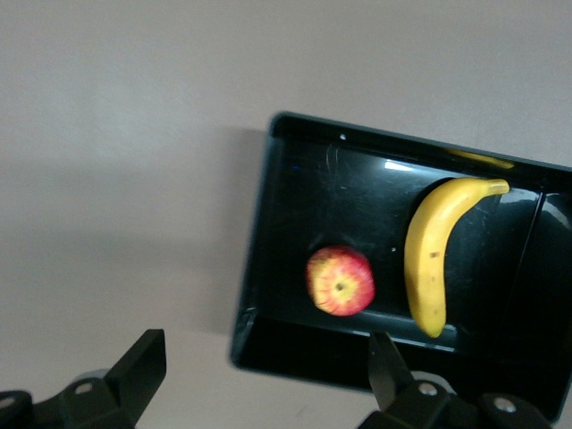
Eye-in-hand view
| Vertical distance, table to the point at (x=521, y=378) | 0.050 meters |
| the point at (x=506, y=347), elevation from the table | 0.018 meters |
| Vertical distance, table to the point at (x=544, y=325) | 0.050 meters |
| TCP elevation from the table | 0.246 meters |
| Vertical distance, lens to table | 0.397 meters |
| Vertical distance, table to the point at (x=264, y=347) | 0.060 meters |
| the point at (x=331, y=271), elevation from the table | 0.064 meters |
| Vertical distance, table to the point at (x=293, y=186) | 0.000 meters |
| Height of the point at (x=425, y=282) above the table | 0.040 meters |
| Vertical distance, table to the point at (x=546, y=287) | 0.038 meters |
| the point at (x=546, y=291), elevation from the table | 0.040 meters |
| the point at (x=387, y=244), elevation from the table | 0.000 meters |
